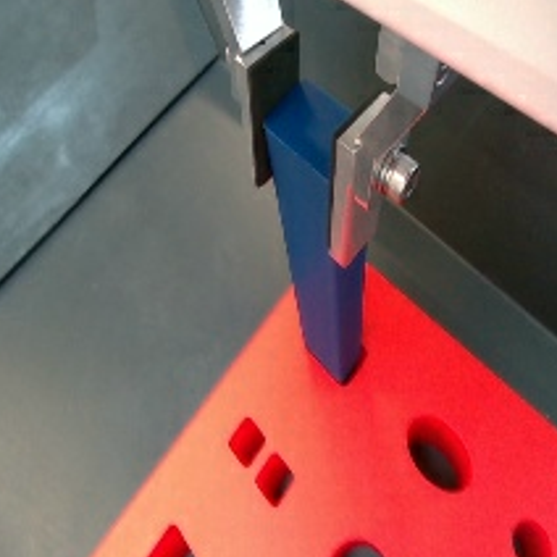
- What distance is point (x=190, y=327) from the camera at, in centimeters? Round it. Number only.
= 35
- farther from camera: point (x=237, y=248) or point (x=353, y=455)?
= point (x=237, y=248)
- what depth is point (x=240, y=59) at
[centimeters] Round it. Number only.
= 12
- How far does point (x=277, y=135) lie from the point of view of this shot, in centimeters? Round it. Number only.
= 13
- Based on this photo, what's the distance between point (x=277, y=135) and point (x=235, y=532), in centimeters? Round it. Number only.
= 18
- What's the distance from my viewpoint to point (x=235, y=532), in centimeters? Round it. Number only.
= 23
- What's the straight distance from point (x=190, y=327) over to point (x=237, y=248), in centimeters? Round it. Number only.
= 7
- depth of point (x=429, y=390)
[centimeters] Round it. Number only.
= 24
